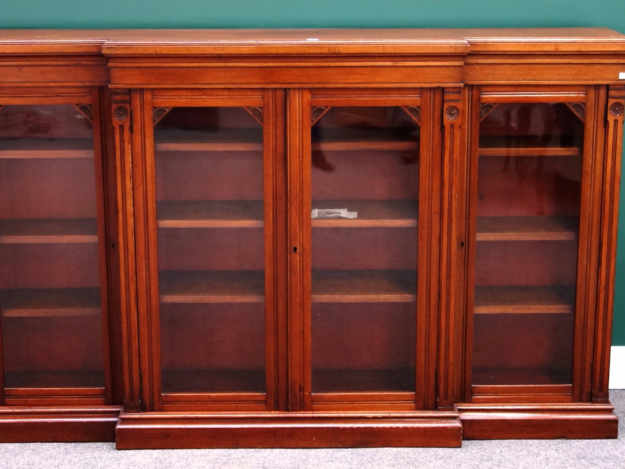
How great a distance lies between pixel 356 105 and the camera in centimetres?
240

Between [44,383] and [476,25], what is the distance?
1872 millimetres

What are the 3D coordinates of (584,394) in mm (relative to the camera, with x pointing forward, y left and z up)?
(2665, -877, -514)

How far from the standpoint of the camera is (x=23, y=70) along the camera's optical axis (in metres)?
2.42

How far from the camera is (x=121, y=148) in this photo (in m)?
2.39

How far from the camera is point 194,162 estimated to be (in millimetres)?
2474

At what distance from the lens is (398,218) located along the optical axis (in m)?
2.52

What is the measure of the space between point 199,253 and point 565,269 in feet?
3.79

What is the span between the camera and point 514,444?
8.61ft

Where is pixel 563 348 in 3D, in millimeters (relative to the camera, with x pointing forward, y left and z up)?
(2651, -805, -365)

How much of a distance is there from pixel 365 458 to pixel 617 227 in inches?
45.1

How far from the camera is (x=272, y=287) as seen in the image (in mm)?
2531

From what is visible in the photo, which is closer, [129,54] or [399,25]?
[129,54]

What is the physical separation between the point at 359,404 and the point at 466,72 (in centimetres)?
107

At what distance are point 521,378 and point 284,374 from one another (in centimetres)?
77

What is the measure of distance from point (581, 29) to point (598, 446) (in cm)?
133

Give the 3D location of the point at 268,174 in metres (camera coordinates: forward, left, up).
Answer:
(2.44, 0.13, 0.18)

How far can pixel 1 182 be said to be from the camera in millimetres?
2530

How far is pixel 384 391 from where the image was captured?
2610 millimetres
